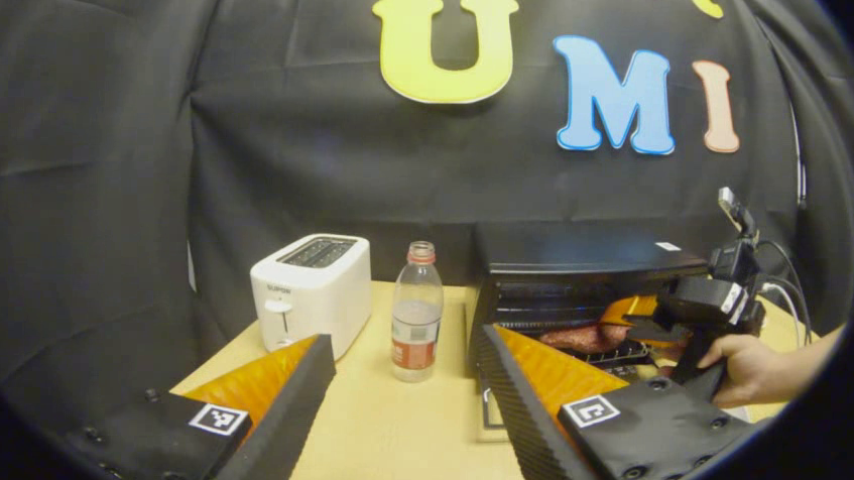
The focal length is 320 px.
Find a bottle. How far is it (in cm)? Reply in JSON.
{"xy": [419, 289], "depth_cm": 37.7}
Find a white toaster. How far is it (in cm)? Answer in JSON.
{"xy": [312, 279], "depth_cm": 39.2}
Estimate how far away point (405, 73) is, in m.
0.697
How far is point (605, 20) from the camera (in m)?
0.611
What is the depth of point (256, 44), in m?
0.718
